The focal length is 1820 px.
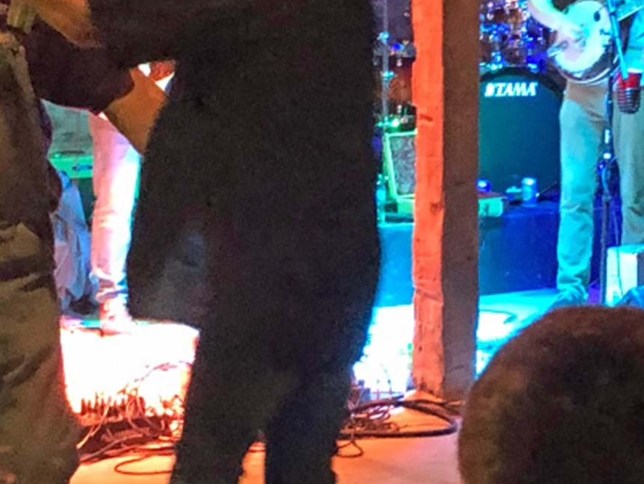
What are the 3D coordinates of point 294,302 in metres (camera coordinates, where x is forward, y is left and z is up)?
(3.05, 0.04, -0.10)

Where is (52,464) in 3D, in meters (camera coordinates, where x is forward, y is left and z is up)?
(3.10, 0.45, -0.37)

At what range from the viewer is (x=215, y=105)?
2.99 metres

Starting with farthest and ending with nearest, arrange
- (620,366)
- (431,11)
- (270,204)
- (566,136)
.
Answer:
(566,136) > (431,11) > (270,204) > (620,366)

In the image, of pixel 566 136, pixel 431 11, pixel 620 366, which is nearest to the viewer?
pixel 620 366

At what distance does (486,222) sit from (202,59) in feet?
15.1

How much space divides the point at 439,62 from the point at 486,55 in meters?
2.72

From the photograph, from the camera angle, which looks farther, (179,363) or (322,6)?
(179,363)

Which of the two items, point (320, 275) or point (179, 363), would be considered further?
point (179, 363)

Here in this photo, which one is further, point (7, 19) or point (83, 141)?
point (83, 141)

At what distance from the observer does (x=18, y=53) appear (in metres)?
3.09

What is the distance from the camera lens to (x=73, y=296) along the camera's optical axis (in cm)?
737

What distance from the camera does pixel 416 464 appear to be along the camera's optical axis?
16.8 ft

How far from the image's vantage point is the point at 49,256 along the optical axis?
3188 mm

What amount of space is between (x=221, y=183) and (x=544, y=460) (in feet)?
5.83

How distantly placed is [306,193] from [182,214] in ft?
0.68

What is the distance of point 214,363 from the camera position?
3036 mm

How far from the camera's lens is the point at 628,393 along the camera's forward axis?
49.8 inches

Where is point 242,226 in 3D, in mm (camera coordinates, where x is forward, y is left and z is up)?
(3015, 129, 26)

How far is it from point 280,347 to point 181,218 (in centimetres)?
27

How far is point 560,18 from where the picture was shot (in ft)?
23.9

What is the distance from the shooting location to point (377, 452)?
5267 millimetres

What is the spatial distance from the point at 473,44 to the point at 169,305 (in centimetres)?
280
